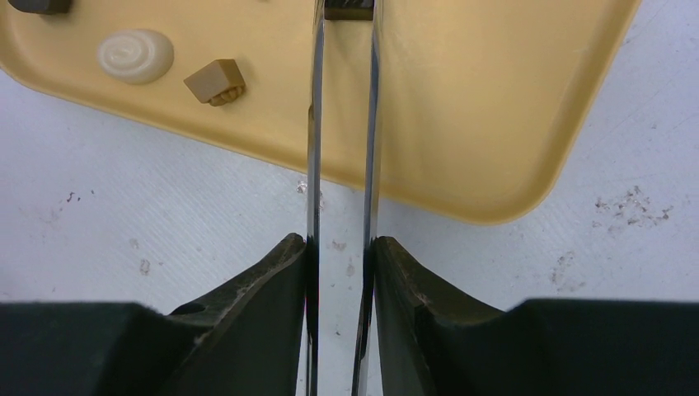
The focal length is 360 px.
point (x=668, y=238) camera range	189 mm
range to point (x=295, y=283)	117 mm
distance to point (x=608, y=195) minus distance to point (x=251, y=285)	97 mm
